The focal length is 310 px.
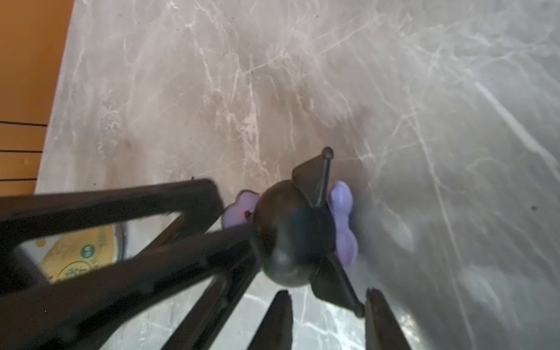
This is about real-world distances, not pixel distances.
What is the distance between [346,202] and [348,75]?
0.050m

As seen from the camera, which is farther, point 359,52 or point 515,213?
point 359,52

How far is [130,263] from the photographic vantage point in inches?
3.29

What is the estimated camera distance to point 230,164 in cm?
18.0

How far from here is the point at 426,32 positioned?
0.103 metres

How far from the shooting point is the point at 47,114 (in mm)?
456

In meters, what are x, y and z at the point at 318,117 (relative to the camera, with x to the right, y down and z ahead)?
(0.018, -0.025, 0.138)

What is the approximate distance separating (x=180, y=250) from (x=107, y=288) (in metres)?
0.017

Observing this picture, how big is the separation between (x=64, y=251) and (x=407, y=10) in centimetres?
24.8

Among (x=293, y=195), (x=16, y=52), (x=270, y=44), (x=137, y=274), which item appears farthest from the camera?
(x=16, y=52)

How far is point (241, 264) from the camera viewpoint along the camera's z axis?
10.3 centimetres

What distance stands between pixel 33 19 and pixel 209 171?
14.33 inches

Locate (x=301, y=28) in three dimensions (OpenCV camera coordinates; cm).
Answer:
(1.0, -6.7, 14.4)

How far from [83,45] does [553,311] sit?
1.360ft

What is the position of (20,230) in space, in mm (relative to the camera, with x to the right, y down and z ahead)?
(-73, 14, 105)

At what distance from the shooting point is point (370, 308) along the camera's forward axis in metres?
0.088

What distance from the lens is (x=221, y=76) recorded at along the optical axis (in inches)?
7.35

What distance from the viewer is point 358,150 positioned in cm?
12.4

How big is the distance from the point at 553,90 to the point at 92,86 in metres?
0.362

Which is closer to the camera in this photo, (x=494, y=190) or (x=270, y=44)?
(x=494, y=190)

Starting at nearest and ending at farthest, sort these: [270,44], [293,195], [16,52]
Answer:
1. [293,195]
2. [270,44]
3. [16,52]

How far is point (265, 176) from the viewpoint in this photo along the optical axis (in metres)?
0.162
